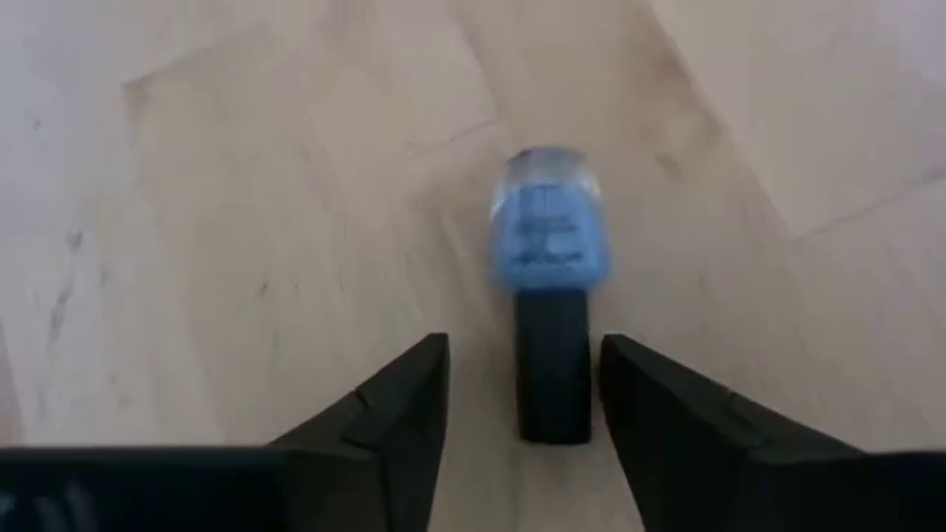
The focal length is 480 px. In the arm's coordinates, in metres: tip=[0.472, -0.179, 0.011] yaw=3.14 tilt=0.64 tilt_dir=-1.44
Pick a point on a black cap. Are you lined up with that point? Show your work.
Black cap: at (553, 353)
Spot straight below the gripper: (523, 349)
Error right in the picture ≈ 0.006 m
Error up in the picture ≈ -0.002 m
Picture right, in the arm's axes = (cos(yaw), sin(yaw)) = (cos(3.14), sin(3.14)) = (-1.000, 0.002)
Picture up, in the arm's axes = (-sin(yaw), cos(yaw)) = (-0.002, -1.000)
Move = error right * picture right + error up * picture up = 0.006 * (-1.000, 0.002) + (-0.002) * (-0.002, -1.000) = (-0.006, 0.002) m
Target = tip + move = (0.472, -0.179) + (-0.006, 0.002) = (0.466, -0.177) m
Distance to move = sqrt((-0.006)^2 + 0.002^2) = 0.006 m
Lined up (within 0.02 m)? 0.006 < 0.02, so yes
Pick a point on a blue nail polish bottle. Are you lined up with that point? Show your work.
Blue nail polish bottle: at (550, 237)
Spot straight below the gripper: (523, 349)
Error right in the picture ≈ 0.006 m
Error up in the picture ≈ 0.019 m
Picture right, in the arm's axes = (cos(yaw), sin(yaw)) = (cos(3.14), sin(3.14)) = (-1.000, 0.002)
Picture up, in the arm's axes = (-sin(yaw), cos(yaw)) = (-0.002, -1.000)
Move = error right * picture right + error up * picture up = 0.006 * (-1.000, 0.002) + 0.019 * (-0.002, -1.000) = (-0.006, -0.019) m
Target = tip + move = (0.472, -0.179) + (-0.006, -0.019) = (0.466, -0.198) m
Distance to move = sqrt((-0.006)^2 + (-0.019)^2) = 0.01992 m
Lined up (within 0.02 m)? 0.01992 < 0.02, so yes
